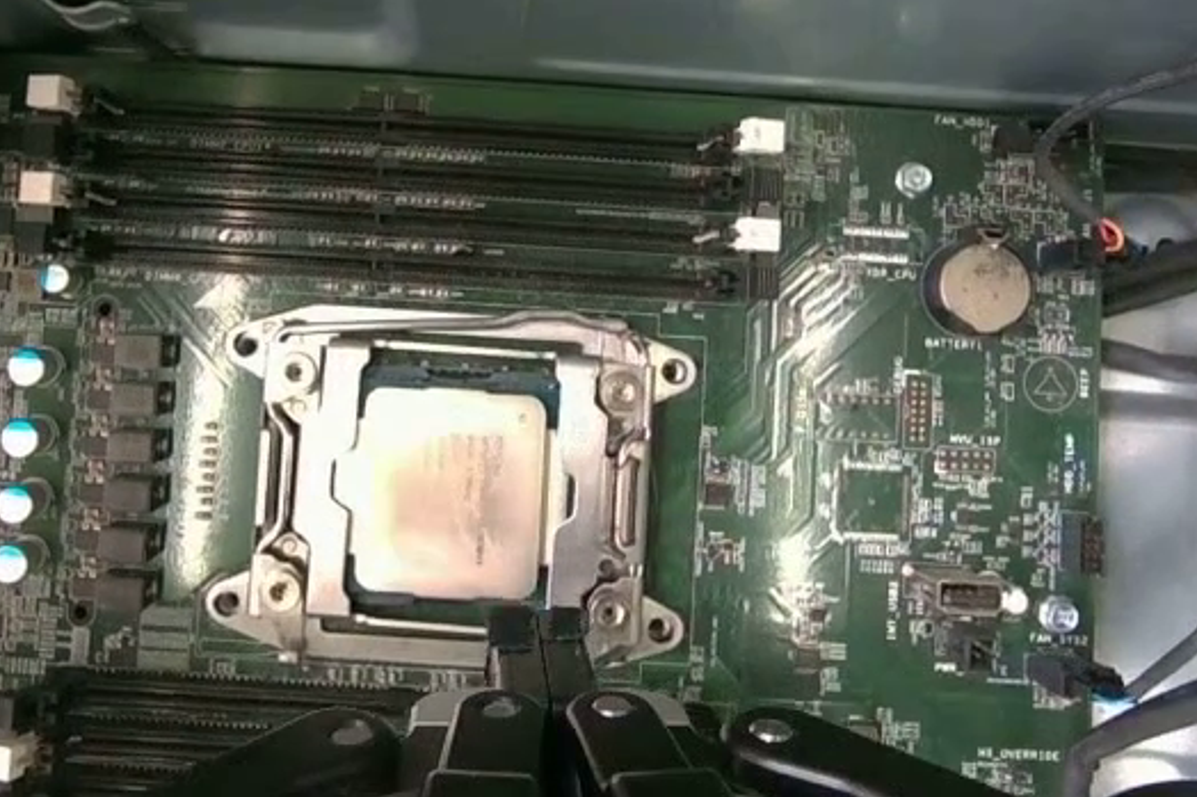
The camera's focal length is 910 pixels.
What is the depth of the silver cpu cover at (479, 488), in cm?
19.4
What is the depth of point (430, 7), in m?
0.171
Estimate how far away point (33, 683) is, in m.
0.194
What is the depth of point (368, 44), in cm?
19.6
